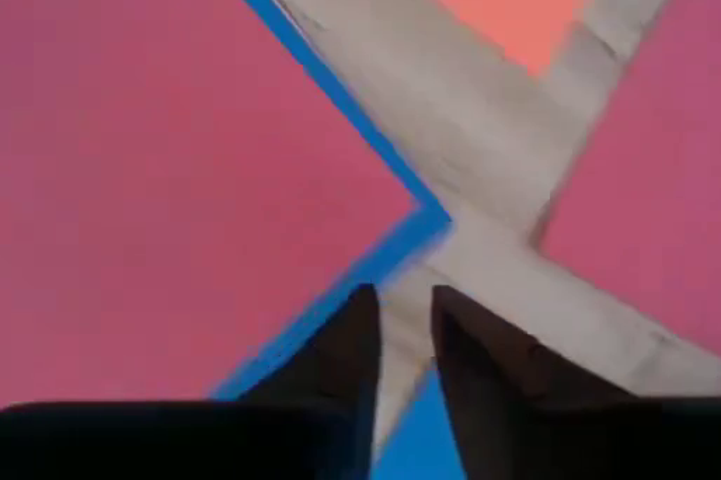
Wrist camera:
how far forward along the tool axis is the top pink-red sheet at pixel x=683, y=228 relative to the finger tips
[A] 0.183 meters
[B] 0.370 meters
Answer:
[A] 0.183 meters
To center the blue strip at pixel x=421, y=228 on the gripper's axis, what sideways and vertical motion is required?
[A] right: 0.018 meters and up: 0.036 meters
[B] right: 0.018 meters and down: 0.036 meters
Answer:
[B] right: 0.018 meters and down: 0.036 meters
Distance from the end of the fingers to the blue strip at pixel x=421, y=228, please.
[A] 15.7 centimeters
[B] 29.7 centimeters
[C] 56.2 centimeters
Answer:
[A] 15.7 centimeters
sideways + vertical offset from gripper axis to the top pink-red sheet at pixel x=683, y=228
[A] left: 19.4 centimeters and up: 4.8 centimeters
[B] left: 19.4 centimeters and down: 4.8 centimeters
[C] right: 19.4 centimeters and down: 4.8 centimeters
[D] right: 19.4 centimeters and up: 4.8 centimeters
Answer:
[C] right: 19.4 centimeters and down: 4.8 centimeters
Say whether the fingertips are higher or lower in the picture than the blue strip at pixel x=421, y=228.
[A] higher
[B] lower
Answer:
[B] lower
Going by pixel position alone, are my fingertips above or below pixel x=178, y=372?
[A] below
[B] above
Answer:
[B] above
